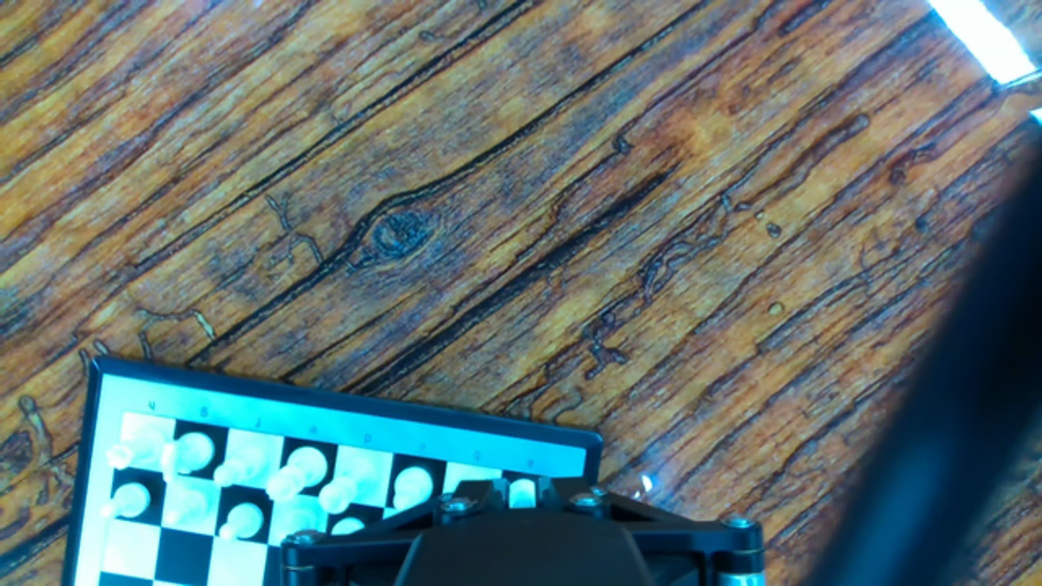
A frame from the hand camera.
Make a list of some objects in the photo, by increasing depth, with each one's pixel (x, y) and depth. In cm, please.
- white chess piece: [344, 489]; 27.8 cm
- white chess piece: [245, 464]; 29.0 cm
- white chess piece: [412, 487]; 29.9 cm
- white chess piece: [306, 466]; 29.9 cm
- white chess piece: [192, 451]; 29.9 cm
- white chess piece: [245, 520]; 30.0 cm
- white chess piece: [145, 445]; 30.1 cm
- white chess piece: [129, 500]; 30.1 cm
- white chess piece: [295, 521]; 30.2 cm
- white chess piece: [189, 505]; 30.3 cm
- black and white chessboard: [132, 526]; 30.5 cm

